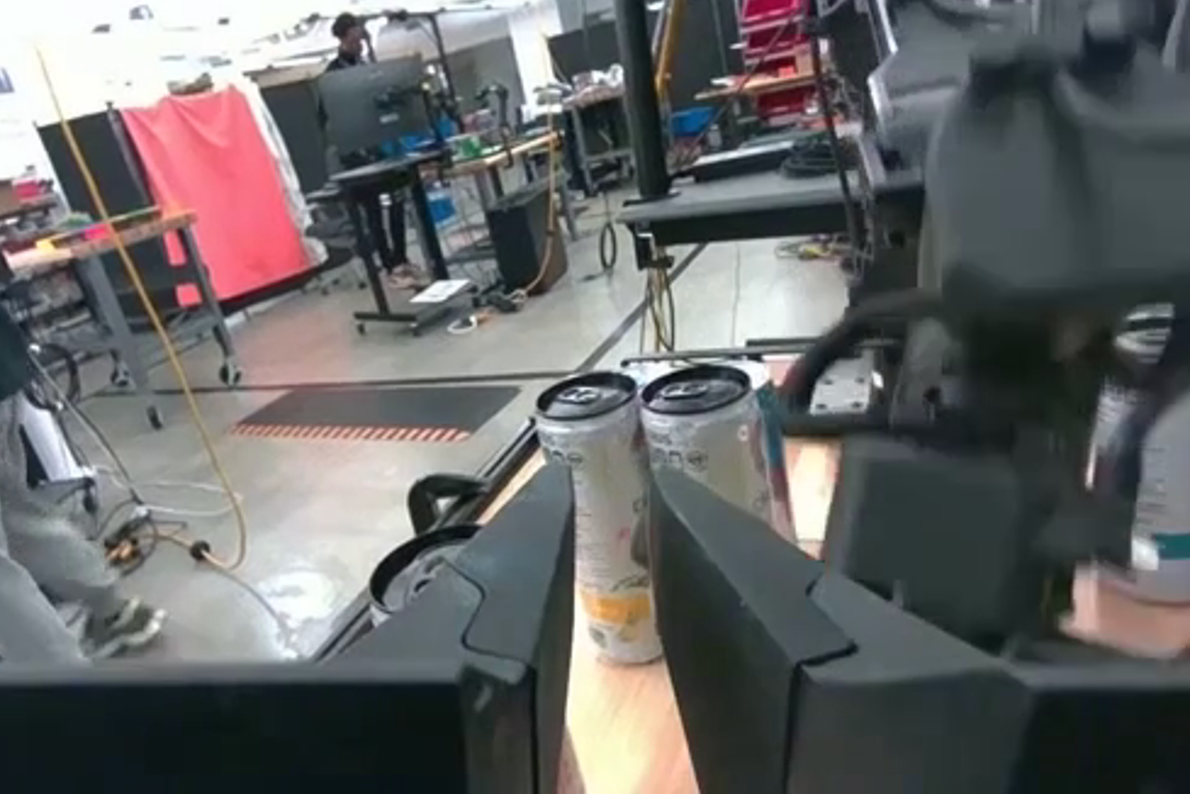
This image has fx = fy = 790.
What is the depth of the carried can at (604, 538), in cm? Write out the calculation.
True size ≈ 15.9 cm
Opposite edges: (582, 377), (621, 662)
Apparent size = √((621 - 582)² + (662 - 377)²) = 288 px
Depth = focal length · true size / apparent size = 790 · 15.9 / 288 = 43.6 cm
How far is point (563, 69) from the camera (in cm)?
539.2
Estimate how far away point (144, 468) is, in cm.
351.3
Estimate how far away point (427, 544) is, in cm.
30.7
